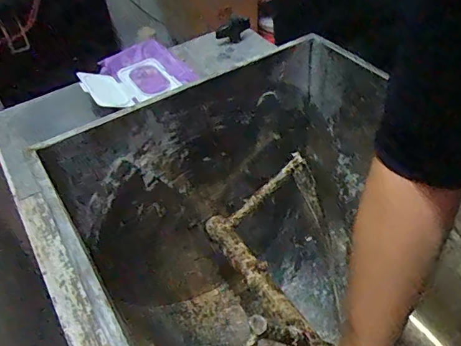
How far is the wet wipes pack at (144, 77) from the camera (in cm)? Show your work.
Edges: (76, 73), (198, 78)
True span ≈ 16.6 cm
Apparent span = √((198 - 76)² + (78 - 73)²) = 122 px
Focal length ≈ 430 px
Distance from the camera = focal length · true span / apparent span = 430 · 16.6 / 122 = 58.5 cm
